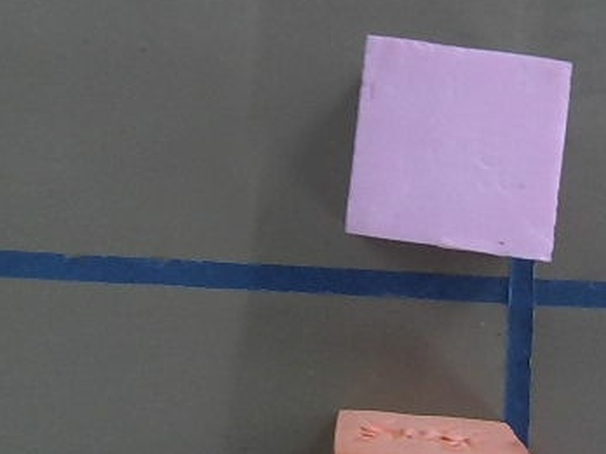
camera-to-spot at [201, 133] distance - 0.316 metres.
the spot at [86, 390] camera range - 0.317 metres.
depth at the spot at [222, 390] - 0.313 metres.
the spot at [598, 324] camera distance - 0.302 metres.
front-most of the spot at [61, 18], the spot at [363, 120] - The spot at [363, 120].
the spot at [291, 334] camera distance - 0.312 metres.
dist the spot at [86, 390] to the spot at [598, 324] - 0.195 metres.
